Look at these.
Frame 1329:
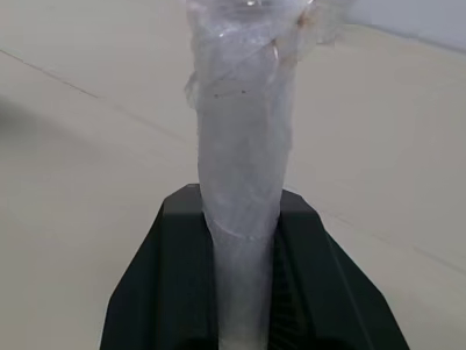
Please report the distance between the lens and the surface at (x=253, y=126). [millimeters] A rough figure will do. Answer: 67
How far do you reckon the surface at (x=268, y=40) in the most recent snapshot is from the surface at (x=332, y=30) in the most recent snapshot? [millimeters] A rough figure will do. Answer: 443
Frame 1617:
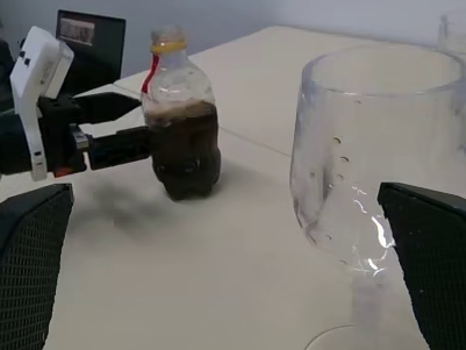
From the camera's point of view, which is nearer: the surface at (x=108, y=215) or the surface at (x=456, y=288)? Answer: surface at (x=456, y=288)
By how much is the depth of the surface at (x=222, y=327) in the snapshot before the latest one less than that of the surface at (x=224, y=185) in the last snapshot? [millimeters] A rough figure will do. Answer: 358
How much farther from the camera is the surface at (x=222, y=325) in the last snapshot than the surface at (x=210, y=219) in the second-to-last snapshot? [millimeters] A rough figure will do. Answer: 222
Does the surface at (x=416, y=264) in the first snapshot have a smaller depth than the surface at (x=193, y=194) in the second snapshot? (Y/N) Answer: Y.
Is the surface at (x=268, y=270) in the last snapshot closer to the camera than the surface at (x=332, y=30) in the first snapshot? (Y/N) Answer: Y.
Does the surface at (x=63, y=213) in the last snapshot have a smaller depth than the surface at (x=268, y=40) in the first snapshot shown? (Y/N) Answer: N.
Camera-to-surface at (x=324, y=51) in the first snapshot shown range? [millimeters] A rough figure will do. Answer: 444
